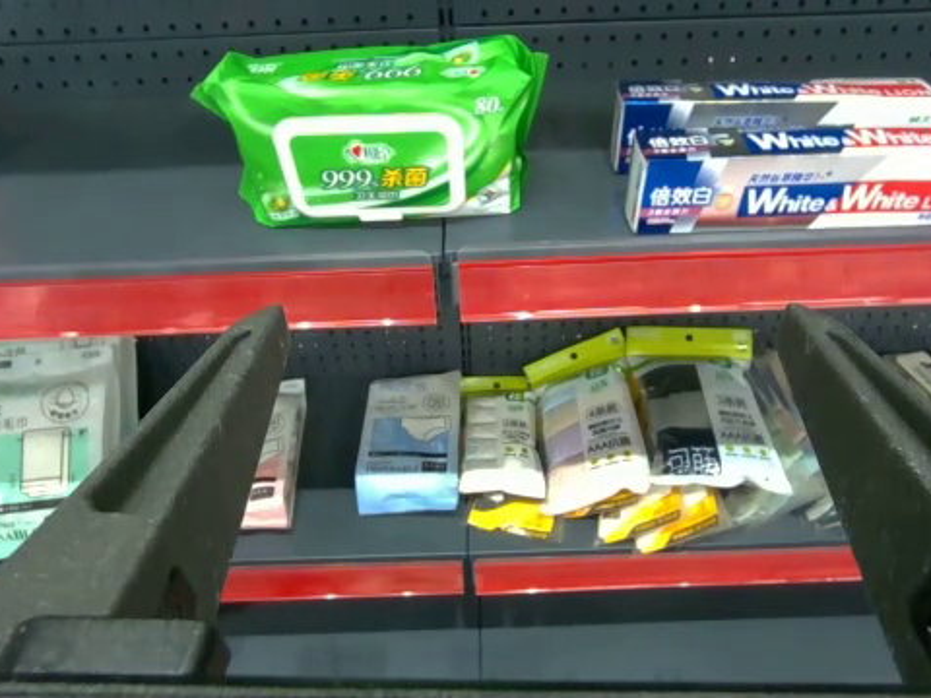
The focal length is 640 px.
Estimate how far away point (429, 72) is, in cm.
39.1
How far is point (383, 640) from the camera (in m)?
1.01
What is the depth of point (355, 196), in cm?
42.6
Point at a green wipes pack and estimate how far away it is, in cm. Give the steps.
Pixel: (381, 128)
Endpoints: (238, 141), (530, 123)
Size in pixels = sqrt((530 - 238)^2 + (141 - 123)^2) = 293 px
True size: about 18.4 cm
Depth = focal length * true size / size in pixels = 640 * 18.4 / 293 = 40.2 cm
